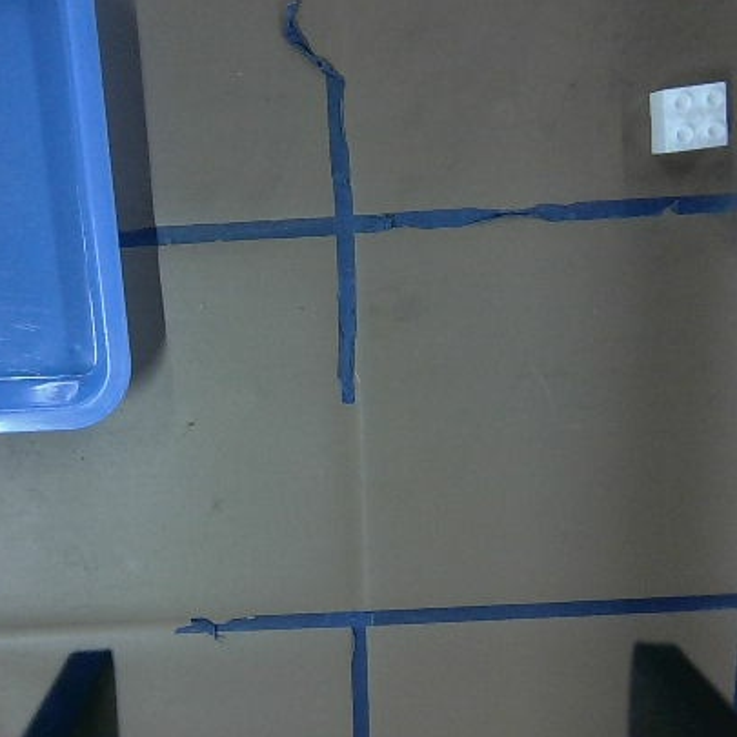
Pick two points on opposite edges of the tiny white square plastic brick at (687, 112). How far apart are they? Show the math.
Physical size ≈ 3.1 cm
Opposite edges: (685, 88), (692, 149)
Apparent size = √((692 − 685)² + (149 − 88)²) = 61 px
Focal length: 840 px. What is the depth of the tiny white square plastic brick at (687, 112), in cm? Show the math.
Distance from the camera = focal length × physical size ÷ apparent size = 840 × 3.1 ÷ 61 = 42.7 cm
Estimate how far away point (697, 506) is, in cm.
49.8
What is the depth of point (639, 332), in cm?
47.4
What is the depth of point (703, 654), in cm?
52.1
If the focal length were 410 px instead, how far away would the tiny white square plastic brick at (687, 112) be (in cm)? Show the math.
Distance from the camera = focal length × physical size ÷ apparent size = 410 × 3.1 ÷ 61 = 20.8 cm
